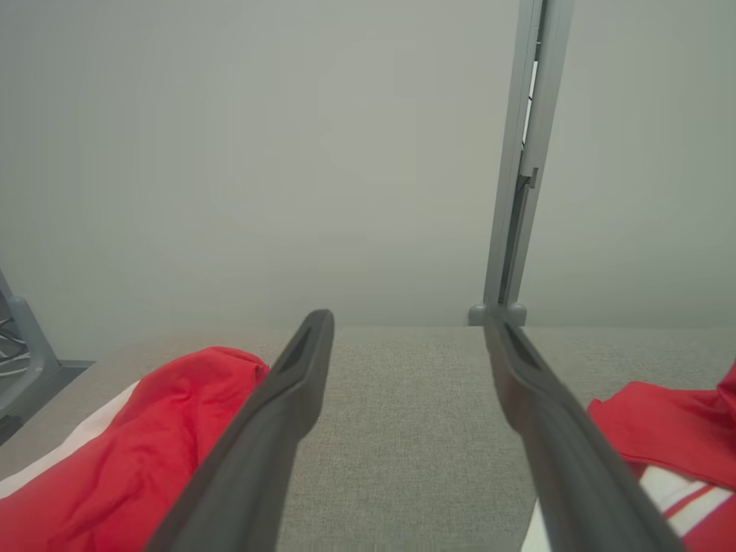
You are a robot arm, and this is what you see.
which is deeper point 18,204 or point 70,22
The more distant is point 18,204.
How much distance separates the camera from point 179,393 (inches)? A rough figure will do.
12 inches or so.
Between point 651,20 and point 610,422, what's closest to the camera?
Point 610,422, it seems.
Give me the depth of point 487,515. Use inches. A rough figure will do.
9 inches, roughly.
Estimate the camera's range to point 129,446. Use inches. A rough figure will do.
Around 11 inches.
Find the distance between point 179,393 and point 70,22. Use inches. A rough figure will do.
I get 24 inches.
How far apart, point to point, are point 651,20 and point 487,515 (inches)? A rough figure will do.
Roughly 26 inches.
